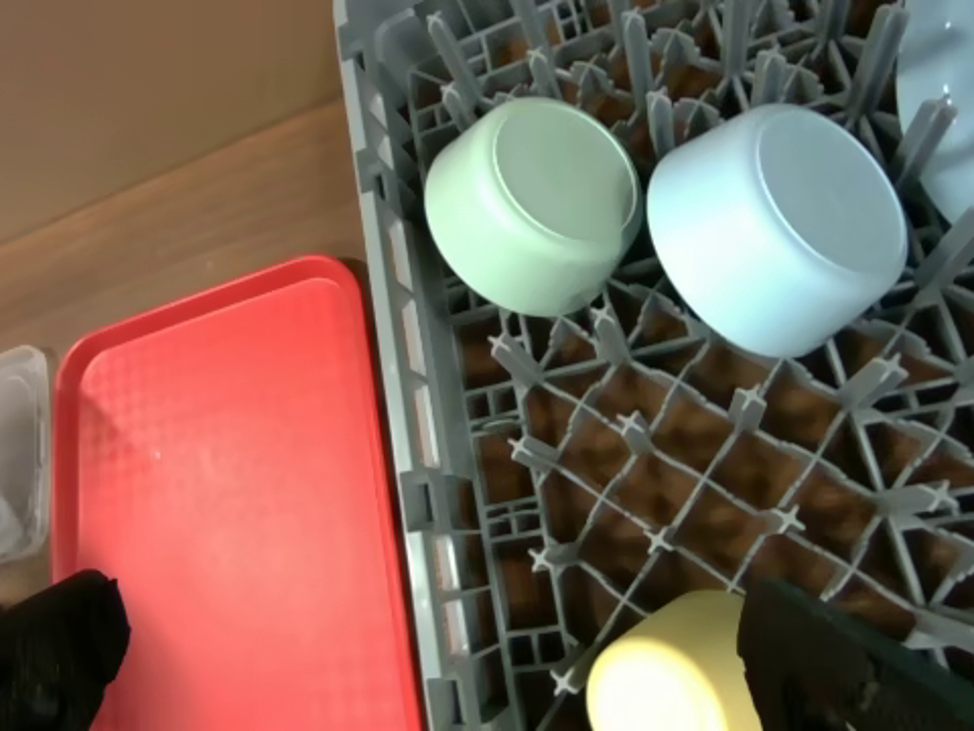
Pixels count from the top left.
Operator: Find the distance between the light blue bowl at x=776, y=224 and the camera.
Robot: 26.4cm.
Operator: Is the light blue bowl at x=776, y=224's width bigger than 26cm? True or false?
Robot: False
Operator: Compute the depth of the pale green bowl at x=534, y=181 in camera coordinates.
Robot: That's 32.2cm.
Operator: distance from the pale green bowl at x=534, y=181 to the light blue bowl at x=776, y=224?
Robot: Straight line: 11.0cm.
